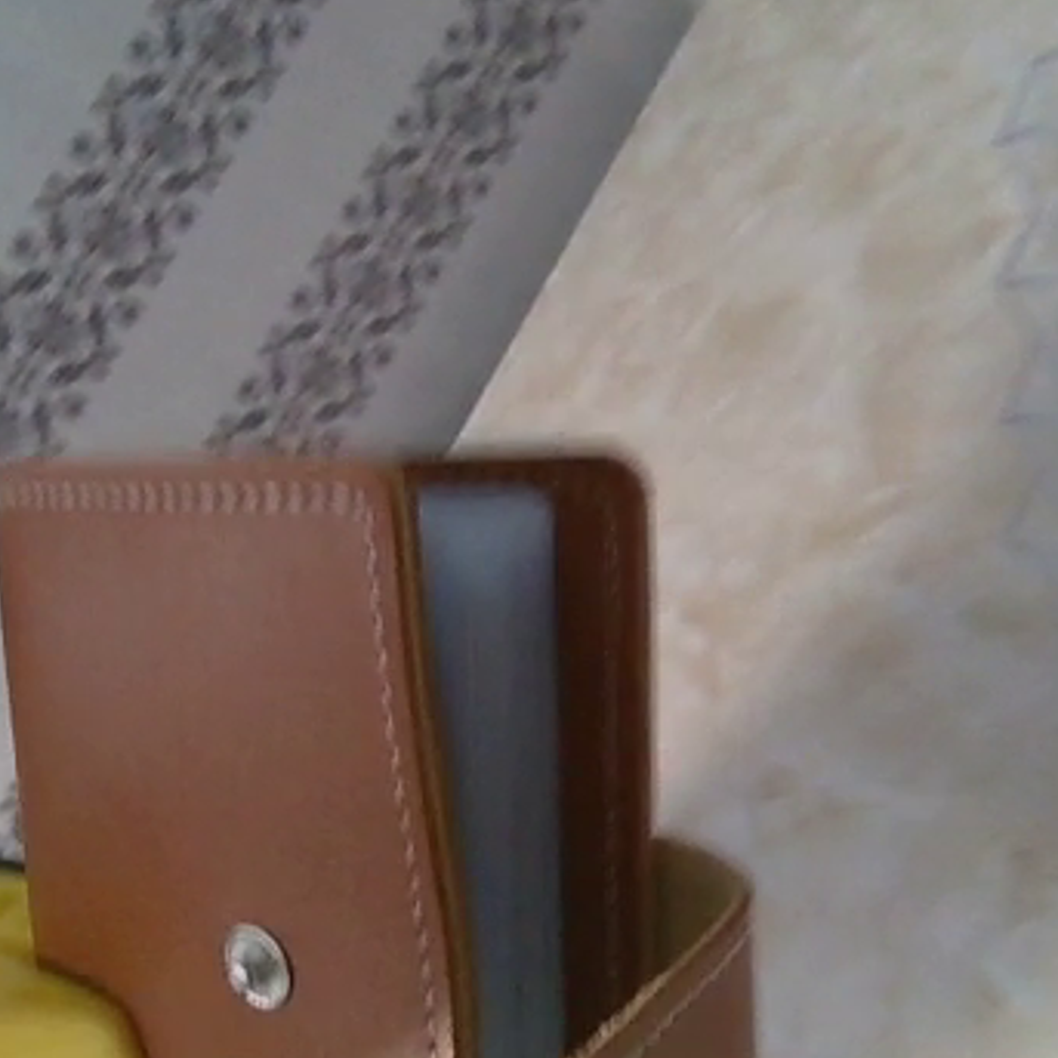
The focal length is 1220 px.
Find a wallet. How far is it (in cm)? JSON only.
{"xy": [331, 701], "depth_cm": 11.1}
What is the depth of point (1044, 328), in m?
0.387
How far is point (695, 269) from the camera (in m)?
0.573
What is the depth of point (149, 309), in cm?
65.6
